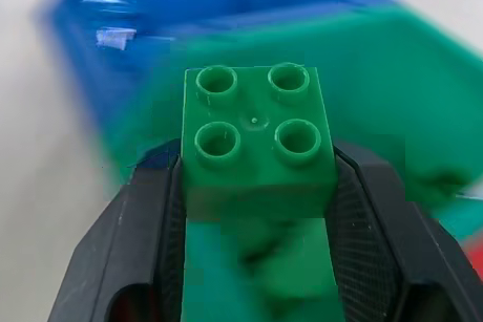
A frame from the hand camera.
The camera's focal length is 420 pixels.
Determine the physical width of the green block at [256, 148]. -> Something like 3.1 cm.
Along the viewing direction, how far away is the green block at [256, 148]? -> 8.7 cm from the camera.
